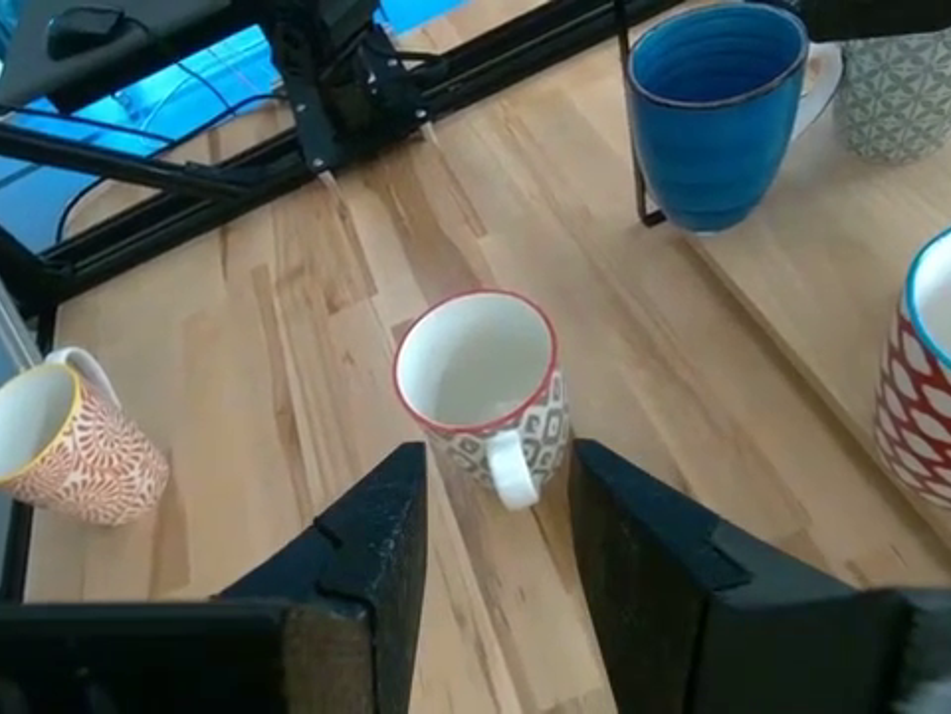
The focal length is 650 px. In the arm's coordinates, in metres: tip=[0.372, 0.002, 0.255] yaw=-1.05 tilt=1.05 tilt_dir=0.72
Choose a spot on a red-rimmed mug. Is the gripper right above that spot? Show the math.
Red-rimmed mug: at (478, 377)
Going straight down, the gripper lands: below the picture
Gap right in the picture ≈ -0.054 m
Gap up in the picture ≈ 0.167 m
Picture right, in the arm's axes = (cos(yaw), sin(yaw)) = (cos(-1.05), sin(-1.05)) = (0.498, -0.867)
Picture up, in the arm's axes = (-sin(yaw), cos(yaw)) = (0.867, 0.498)
Move = gap right × picture right + gap up × picture up = -0.054 × (0.498, -0.867) + 0.167 × (0.867, 0.498) = (0.118, 0.130) m
Goal = tip + move = (0.372, 0.002) + (0.118, 0.130) = (0.490, 0.132) m
Length of the move = √(0.118² + 0.130²) = 0.176 m
Lined up (within 0.02 m)? 0.176 ≥ 0.02, so no
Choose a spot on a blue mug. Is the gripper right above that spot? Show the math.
Blue mug: at (716, 68)
Going straight down, the gripper lands: below the picture
Gap right in the picture ≈ 0.110 m
Gap up in the picture ≈ 0.301 m
Picture right, in the arm's axes = (cos(yaw), sin(yaw)) = (cos(-1.05), sin(-1.05)) = (0.498, -0.867)
Picture up, in the arm's axes = (-sin(yaw), cos(yaw)) = (0.867, 0.498)
Move = gap right × picture right + gap up × picture up = 0.110 × (0.498, -0.867) + 0.301 × (0.867, 0.498) = (0.316, 0.055) m
Goal = tip + move = (0.372, 0.002) + (0.316, 0.055) = (0.688, 0.057) m
Length of the move = √(0.316² + 0.055²) = 0.321 m
Lined up (within 0.02 m)? 0.321 ≥ 0.02, so no
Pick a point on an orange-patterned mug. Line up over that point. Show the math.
Orange-patterned mug: at (56, 447)
Going straight down, the gripper lands: below the picture
Gap right in the picture ≈ -0.306 m
Gap up in the picture ≈ 0.142 m
Picture right, in the arm's axes = (cos(yaw), sin(yaw)) = (cos(-1.05), sin(-1.05)) = (0.498, -0.867)
Picture up, in the arm's axes = (-sin(yaw), cos(yaw)) = (0.867, 0.498)
Move = gap right × picture right + gap up × picture up = -0.306 × (0.498, -0.867) + 0.142 × (0.867, 0.498) = (-0.029, 0.336) m
Goal = tip + move = (0.372, 0.002) + (-0.029, 0.336) = (0.343, 0.338) m
Length of the move = √((-0.029)² + 0.336²) = 0.337 m
Lined up before moving (within 0.02 m)? 0.337 ≥ 0.02, so no
